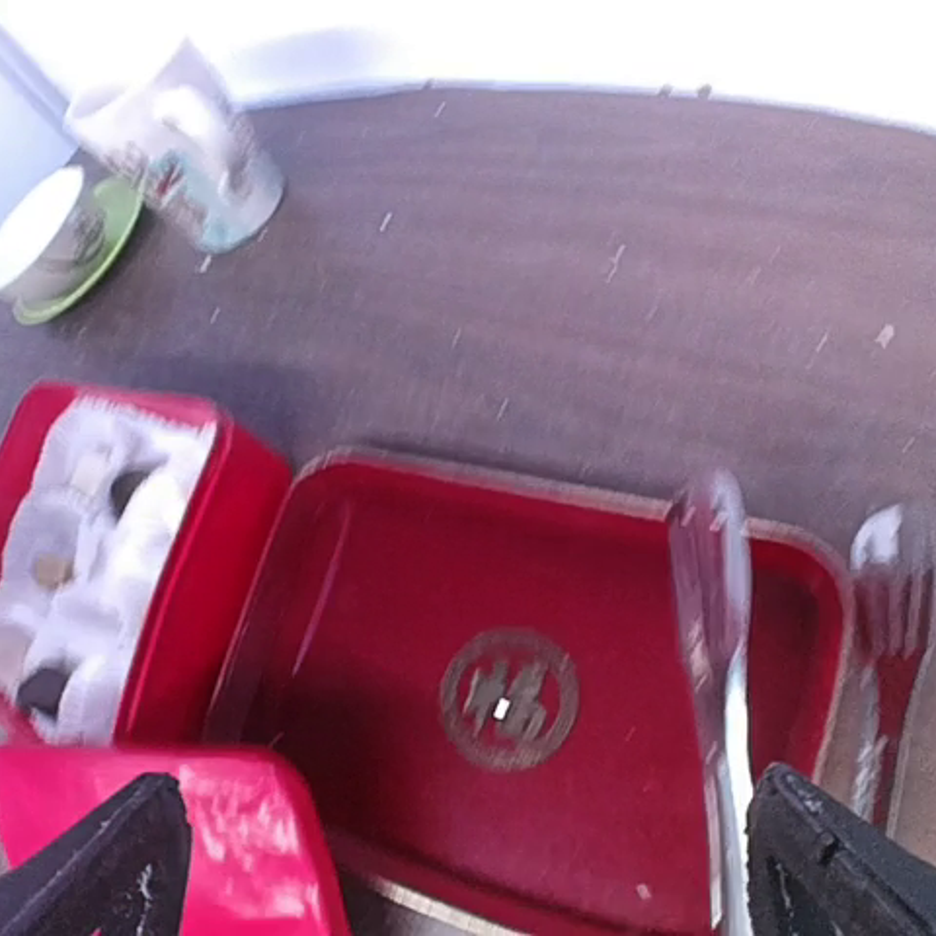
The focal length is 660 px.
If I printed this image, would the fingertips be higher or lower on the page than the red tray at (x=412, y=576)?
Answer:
Lower.
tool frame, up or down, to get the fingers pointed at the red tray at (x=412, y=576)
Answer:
Down.
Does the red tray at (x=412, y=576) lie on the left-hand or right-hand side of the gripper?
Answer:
left
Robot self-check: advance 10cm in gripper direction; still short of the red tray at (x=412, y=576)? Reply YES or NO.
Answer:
YES.
